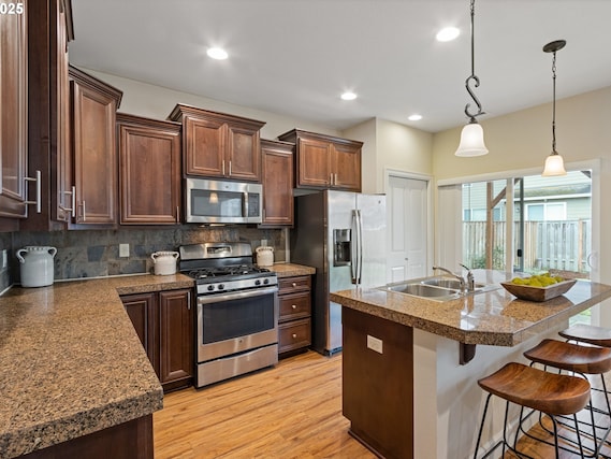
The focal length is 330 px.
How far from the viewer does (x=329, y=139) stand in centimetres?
395

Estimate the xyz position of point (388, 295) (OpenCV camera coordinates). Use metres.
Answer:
(0.52, 0.41, 2.00)

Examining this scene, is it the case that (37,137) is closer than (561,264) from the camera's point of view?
Yes

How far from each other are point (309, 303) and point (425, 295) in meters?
1.51

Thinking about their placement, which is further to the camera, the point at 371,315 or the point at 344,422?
the point at 344,422

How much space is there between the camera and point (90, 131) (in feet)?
7.66

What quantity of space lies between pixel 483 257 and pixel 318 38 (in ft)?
11.5

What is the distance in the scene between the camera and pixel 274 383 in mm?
2898

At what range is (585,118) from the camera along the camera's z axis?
326cm

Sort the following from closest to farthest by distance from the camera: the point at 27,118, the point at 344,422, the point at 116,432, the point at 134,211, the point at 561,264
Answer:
the point at 116,432, the point at 27,118, the point at 344,422, the point at 134,211, the point at 561,264

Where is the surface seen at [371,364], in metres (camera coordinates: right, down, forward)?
(0.39, 0.80, 1.92)

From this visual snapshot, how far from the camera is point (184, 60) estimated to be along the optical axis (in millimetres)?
2766

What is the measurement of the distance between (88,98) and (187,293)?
160 cm

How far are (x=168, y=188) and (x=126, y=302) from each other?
41.3 inches

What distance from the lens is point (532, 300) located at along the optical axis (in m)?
1.82

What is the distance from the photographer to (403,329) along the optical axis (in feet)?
5.62

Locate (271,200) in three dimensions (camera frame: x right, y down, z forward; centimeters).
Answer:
(-38, -32, 364)

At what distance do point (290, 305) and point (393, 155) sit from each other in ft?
7.79

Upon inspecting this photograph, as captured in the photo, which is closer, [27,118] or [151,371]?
[151,371]

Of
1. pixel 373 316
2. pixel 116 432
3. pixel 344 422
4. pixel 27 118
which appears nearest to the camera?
pixel 116 432

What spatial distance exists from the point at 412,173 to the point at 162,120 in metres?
3.15

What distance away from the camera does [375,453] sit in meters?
1.93

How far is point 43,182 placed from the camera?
47.8 inches
